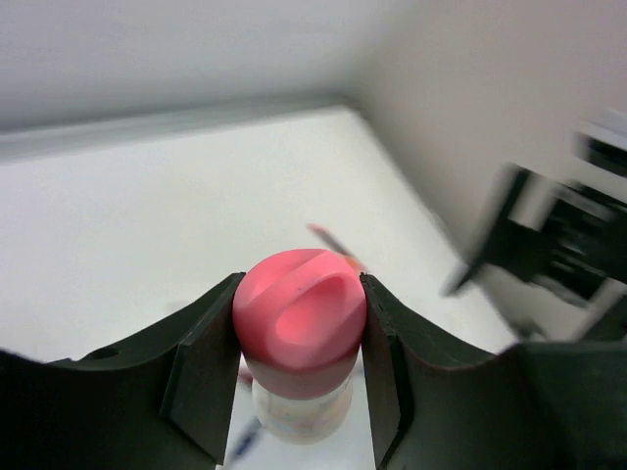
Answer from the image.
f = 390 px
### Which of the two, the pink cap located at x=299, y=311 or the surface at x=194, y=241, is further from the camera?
the surface at x=194, y=241

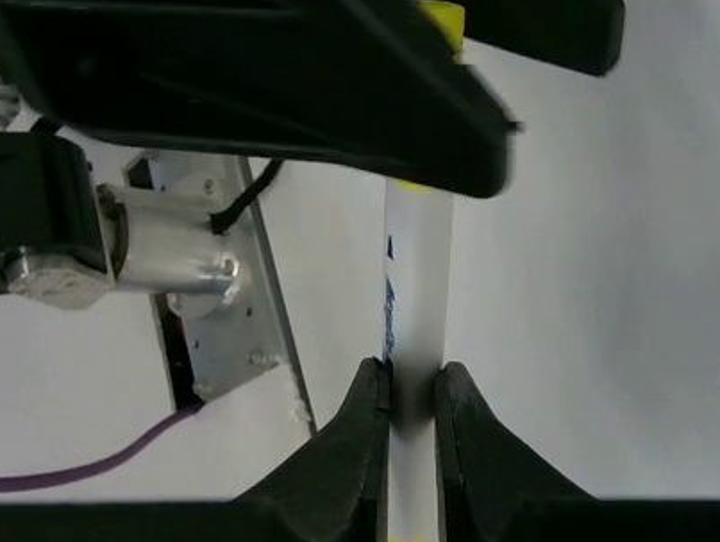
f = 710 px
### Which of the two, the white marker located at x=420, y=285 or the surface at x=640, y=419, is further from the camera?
the surface at x=640, y=419

